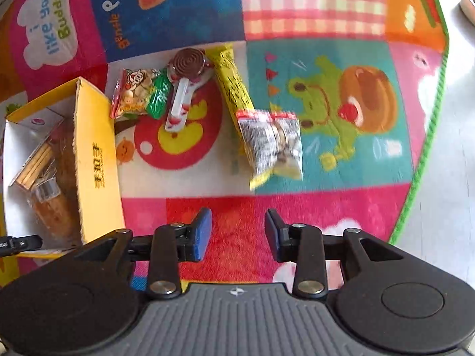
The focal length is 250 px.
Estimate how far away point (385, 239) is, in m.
0.239
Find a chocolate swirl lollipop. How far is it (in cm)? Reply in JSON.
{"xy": [187, 63], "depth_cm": 28.5}
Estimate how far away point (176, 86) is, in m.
0.295
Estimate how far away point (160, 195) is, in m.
0.275
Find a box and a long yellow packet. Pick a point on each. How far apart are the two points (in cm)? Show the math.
Box: at (52, 107), depth ≈ 24.9 cm
Long yellow packet: at (229, 79), depth ≈ 26.9 cm
Difference across the image ≈ 22.5 cm
Depth difference = 26.9 − 24.9 = 2.0 cm
Total distance = √(difference across the image² + depth difference²) = √(22.5² + 2.0²) = 22.6 cm
